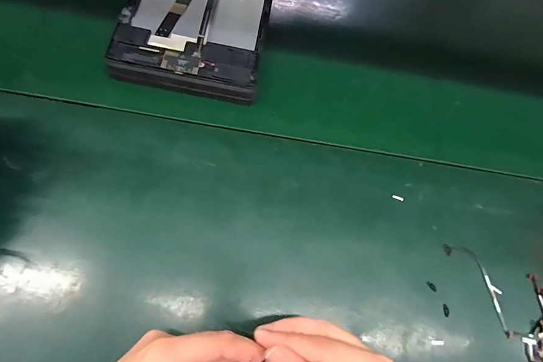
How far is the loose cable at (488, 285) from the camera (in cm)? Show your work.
Edge pixels: (443, 244), (510, 334)
True span ≈ 10.6 cm
Span in pixels = sqrt((510 - 443)^2 + (334 - 244)^2) = 112 px
Focal length ≈ 350 px
Distance = focal length * true span / span in pixels = 350 * 10.6 / 112 = 33.1 cm
